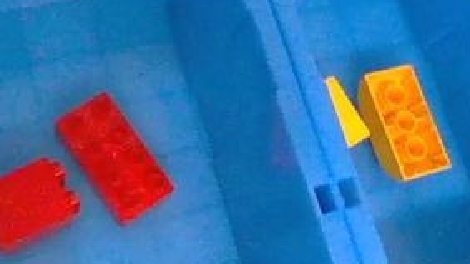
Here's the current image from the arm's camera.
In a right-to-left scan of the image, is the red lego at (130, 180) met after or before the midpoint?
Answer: After.
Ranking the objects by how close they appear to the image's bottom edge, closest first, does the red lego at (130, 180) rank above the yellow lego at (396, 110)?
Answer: Yes.
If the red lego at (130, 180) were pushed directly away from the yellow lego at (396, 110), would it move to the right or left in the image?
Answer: Left.
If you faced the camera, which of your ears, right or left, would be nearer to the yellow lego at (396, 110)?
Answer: Left.
